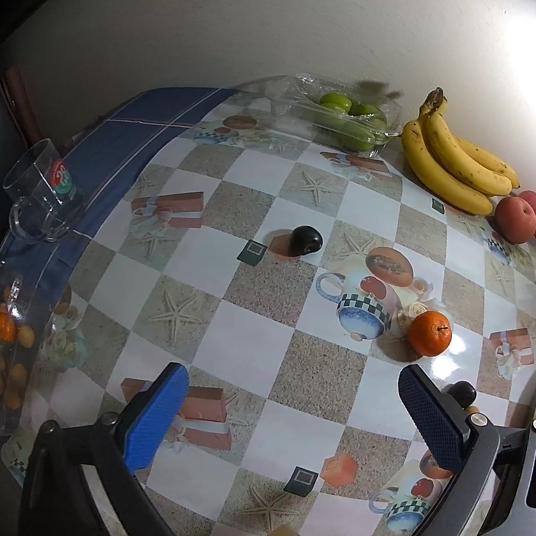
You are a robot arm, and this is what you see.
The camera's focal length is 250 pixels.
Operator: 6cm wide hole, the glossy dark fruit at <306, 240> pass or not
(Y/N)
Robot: Y
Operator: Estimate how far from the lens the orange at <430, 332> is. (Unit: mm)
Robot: 183mm
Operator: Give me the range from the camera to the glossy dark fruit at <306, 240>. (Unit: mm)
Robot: 218mm
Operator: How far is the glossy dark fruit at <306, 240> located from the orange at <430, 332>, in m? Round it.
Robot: 0.13m
